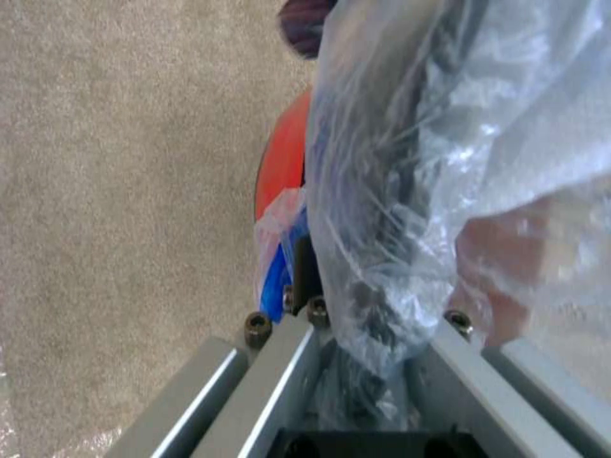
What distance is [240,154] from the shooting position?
0.42 m

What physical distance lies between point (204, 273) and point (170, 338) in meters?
0.07

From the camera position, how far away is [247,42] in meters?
0.42

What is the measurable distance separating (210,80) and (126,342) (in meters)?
0.27

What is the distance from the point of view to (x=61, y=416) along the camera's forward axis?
34.1cm

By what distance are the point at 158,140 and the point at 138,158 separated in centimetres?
2.8

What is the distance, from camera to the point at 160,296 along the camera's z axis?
1.245ft

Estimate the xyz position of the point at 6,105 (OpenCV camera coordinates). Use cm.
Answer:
(-31.4, -9.7, 32.2)

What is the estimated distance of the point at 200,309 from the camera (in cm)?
39.9

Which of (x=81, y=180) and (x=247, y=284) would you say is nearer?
(x=81, y=180)

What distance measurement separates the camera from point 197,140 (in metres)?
0.40

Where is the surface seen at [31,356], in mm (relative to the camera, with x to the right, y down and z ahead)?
(-295, 104, 330)

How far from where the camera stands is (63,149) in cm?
34.1

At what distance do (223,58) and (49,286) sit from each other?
287 millimetres

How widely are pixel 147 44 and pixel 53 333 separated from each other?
27.1 centimetres

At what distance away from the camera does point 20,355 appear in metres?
0.33

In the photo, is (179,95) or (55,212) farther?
(179,95)

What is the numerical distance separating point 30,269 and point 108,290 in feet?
0.25

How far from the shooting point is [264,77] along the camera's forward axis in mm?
431

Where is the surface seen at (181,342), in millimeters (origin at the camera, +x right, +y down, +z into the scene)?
(-156, 108, 389)
